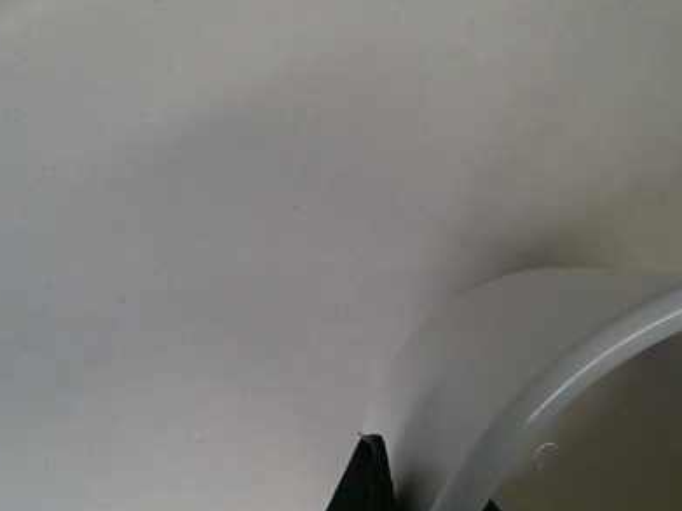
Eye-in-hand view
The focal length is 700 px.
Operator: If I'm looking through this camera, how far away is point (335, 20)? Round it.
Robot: 18 centimetres
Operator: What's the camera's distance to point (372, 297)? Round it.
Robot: 17 centimetres
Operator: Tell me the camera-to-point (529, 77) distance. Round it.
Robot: 17 centimetres
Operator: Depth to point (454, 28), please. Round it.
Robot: 18 centimetres
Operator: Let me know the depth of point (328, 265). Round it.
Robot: 17 centimetres
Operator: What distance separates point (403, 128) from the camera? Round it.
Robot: 17 centimetres
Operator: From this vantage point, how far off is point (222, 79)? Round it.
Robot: 18 centimetres
